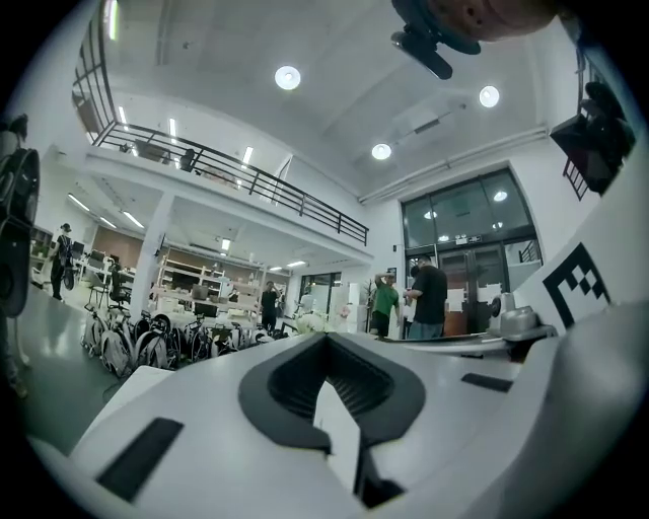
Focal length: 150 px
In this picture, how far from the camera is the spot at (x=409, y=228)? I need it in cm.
435.4 cm
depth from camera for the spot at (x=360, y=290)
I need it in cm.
460.9 cm
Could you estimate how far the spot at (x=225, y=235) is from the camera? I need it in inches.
154.3 in
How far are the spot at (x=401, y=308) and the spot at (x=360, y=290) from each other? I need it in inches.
52.9 in
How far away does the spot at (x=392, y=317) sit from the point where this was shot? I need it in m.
3.766 m
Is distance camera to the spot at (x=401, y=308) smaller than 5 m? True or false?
True
